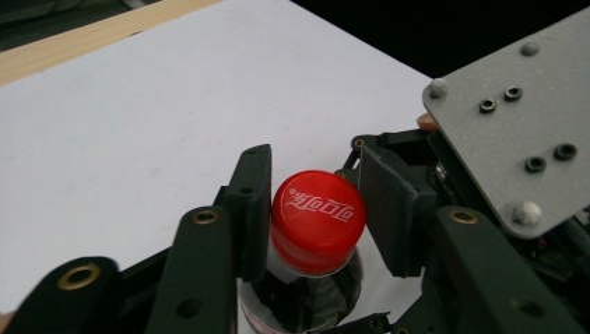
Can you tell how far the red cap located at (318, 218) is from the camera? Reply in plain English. The estimated depth of the red cap located at (318, 218) from the camera is 3.6 in.
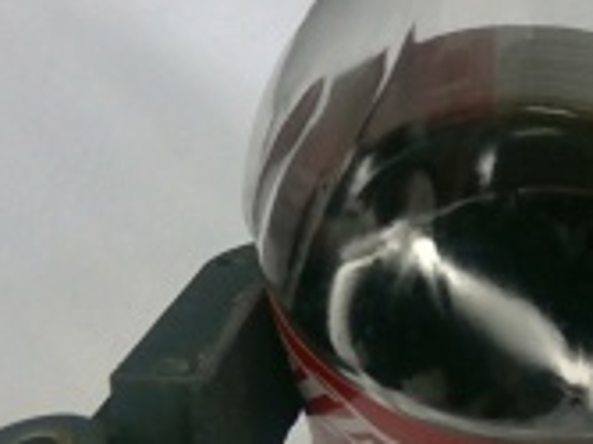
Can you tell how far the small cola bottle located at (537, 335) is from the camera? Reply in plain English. The estimated depth of the small cola bottle located at (537, 335) from the camera is 2.4 in.
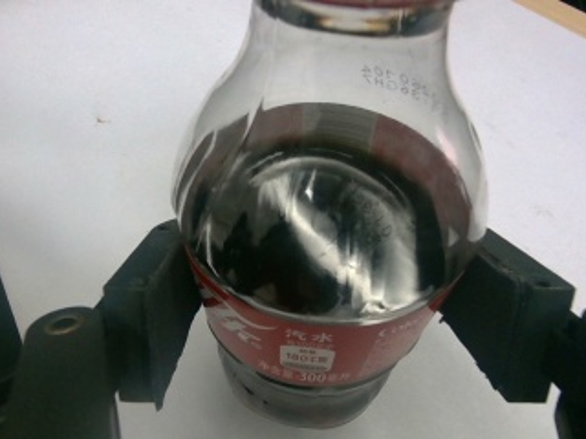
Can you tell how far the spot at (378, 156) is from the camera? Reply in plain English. The estimated depth of the spot at (378, 156) from the camera is 2.7 in.
